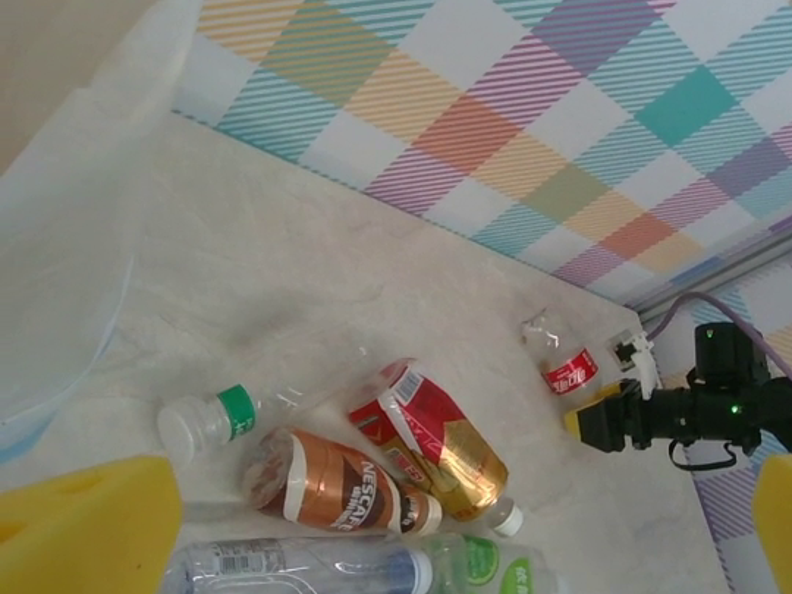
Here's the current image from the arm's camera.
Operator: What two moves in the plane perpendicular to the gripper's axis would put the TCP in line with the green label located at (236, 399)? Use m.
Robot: left 0.149 meters; down 0.173 meters
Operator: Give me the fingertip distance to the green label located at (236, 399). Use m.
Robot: ~0.329 meters
